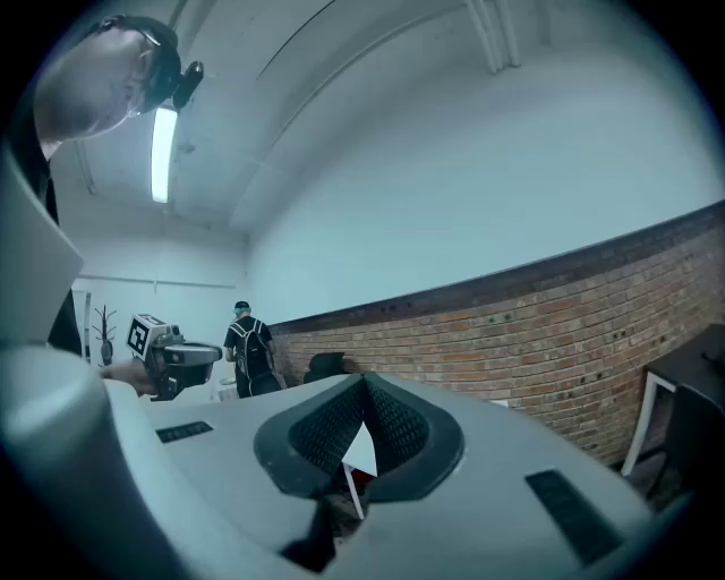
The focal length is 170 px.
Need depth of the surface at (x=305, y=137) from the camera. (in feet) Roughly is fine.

about 4 feet

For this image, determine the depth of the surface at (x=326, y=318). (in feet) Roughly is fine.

about 5 feet

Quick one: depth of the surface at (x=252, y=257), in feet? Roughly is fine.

about 8 feet

